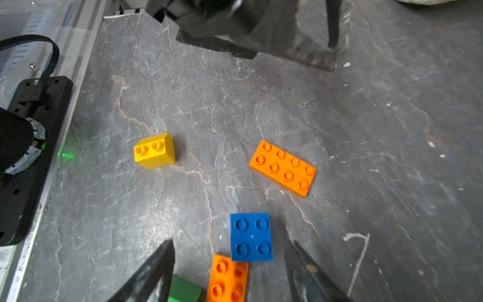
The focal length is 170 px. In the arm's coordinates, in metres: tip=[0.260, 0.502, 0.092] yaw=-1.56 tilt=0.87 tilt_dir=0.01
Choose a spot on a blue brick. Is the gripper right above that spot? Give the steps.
Blue brick: at (250, 225)
Where the gripper would land: (233, 243)
Gap right in the picture ≈ 0.013 m
Gap up in the picture ≈ 0.012 m
Picture right, in the arm's axes = (cos(yaw), sin(yaw)) = (cos(-1.56), sin(-1.56)) = (0.011, -1.000)
Picture up, in the arm's axes = (-sin(yaw), cos(yaw)) = (1.000, 0.011)
Move = gap right × picture right + gap up × picture up = 0.013 × (0.011, -1.000) + 0.012 × (1.000, 0.011) = (0.012, -0.013) m
Target = tip + move = (0.260, 0.502) + (0.012, -0.013) = (0.272, 0.489) m
Length of the move = √(0.012² + (-0.013)²) = 0.018 m
Lined up (within 0.02 m)? 0.018 < 0.02, so yes
